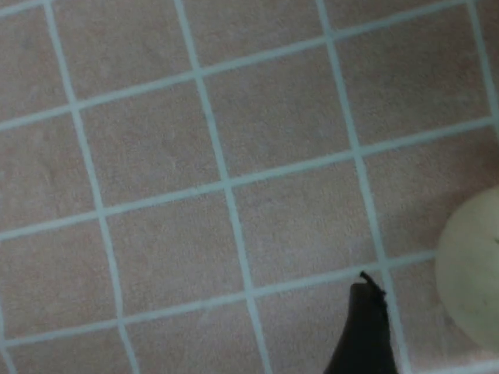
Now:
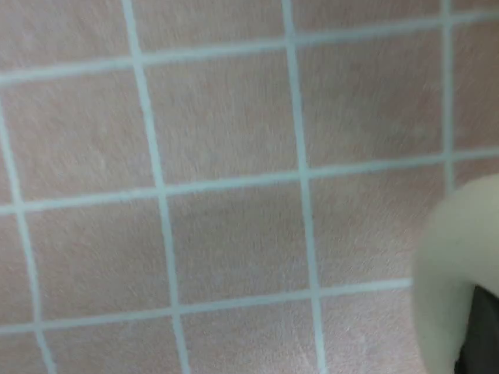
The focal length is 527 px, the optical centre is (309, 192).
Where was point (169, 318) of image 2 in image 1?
[247, 298]
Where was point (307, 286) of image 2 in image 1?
[374, 259]
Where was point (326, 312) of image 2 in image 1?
[396, 279]
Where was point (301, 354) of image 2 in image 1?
hidden
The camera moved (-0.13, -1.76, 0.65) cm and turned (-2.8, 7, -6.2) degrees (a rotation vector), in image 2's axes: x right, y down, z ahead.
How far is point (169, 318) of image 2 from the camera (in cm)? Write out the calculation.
Same point in image 1: (247, 298)
Lens distortion: small
With the camera's turn undone = (247, 298) rotated by (2.8, -7, 6.2) degrees = (171, 263)
Parallax in y = 263 − 318 = -55 px
Pixels from centre = 263 − 192 = 71 px
Depth = (focal length × move down − pixels from centre × move ahead) ÷ parallax = (527 × (-1.76) − 71 × 0.65) ÷ (-55) = (-927.52 − 46.15) ÷ (-55) = -973.67 ÷ (-55) = 17.7 cm
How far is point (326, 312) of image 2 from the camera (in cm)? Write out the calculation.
Same point in image 1: (396, 279)
Lens distortion: small
With the camera's turn undone = (396, 279) rotated by (2.8, -7, 6.2) degrees = (322, 257)
Parallax in y = 257 − 312 = -55 px
Pixels from centre = 257 − 192 = 65 px
Depth = (focal length × move down − pixels from centre × move ahead) ÷ parallax = (527 × (-1.76) − 65 × 0.65) ÷ (-55) = (-927.52 − 42.25) ÷ (-55) = -969.77 ÷ (-55) = 17.6 cm
